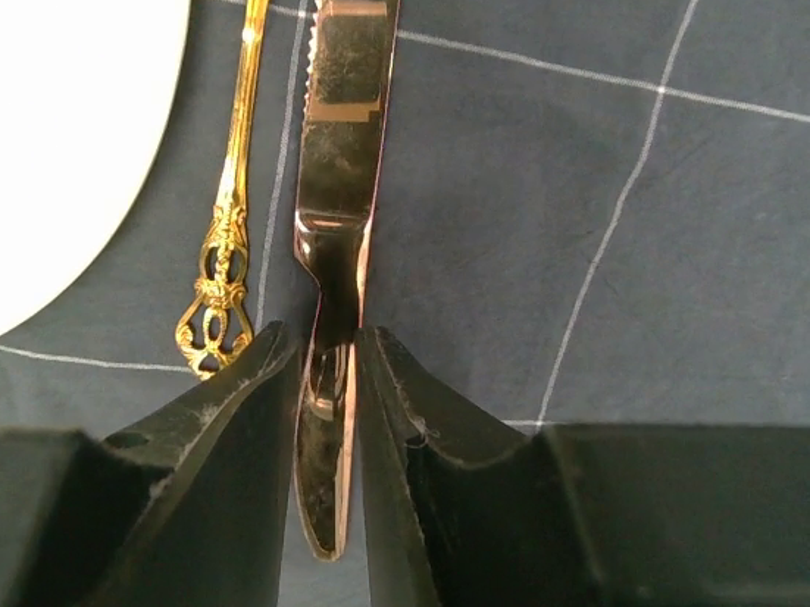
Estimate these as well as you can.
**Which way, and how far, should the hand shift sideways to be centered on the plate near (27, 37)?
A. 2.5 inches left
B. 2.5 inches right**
A

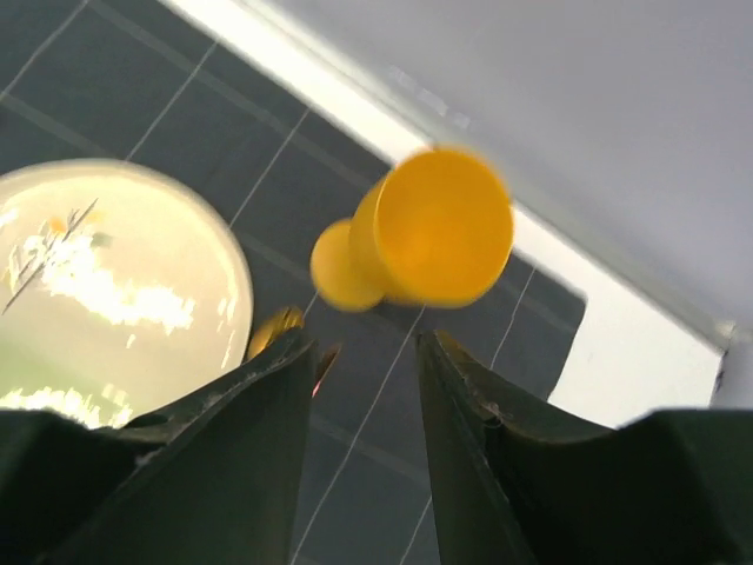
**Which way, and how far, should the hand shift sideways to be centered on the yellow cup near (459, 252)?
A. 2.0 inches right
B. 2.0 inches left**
A

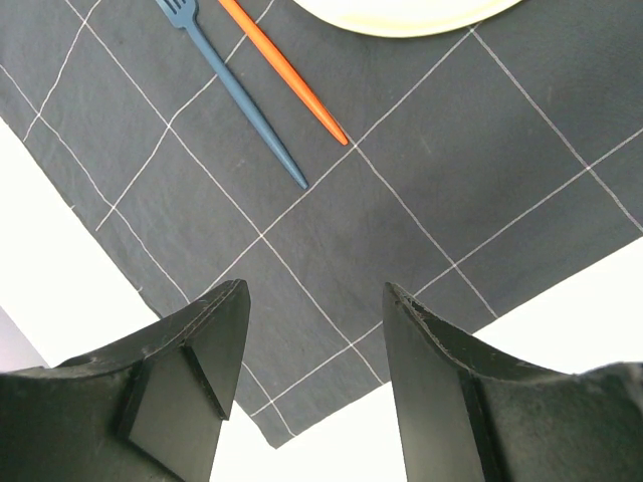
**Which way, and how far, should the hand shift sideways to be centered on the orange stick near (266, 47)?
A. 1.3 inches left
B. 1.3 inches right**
A

